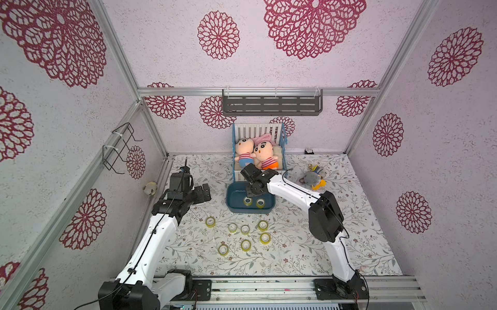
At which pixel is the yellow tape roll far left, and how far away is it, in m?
(210, 222), 0.945 m
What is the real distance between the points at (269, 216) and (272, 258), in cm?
19.9
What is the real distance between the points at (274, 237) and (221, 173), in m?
0.476
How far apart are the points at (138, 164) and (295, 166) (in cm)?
88.1
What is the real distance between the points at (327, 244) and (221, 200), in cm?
58.4
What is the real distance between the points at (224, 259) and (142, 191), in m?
0.570
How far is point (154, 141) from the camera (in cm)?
116.5
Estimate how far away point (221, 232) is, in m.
0.910
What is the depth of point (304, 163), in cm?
119.8
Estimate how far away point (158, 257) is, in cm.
46.9
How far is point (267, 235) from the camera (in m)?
0.888
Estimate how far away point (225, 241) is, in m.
0.888
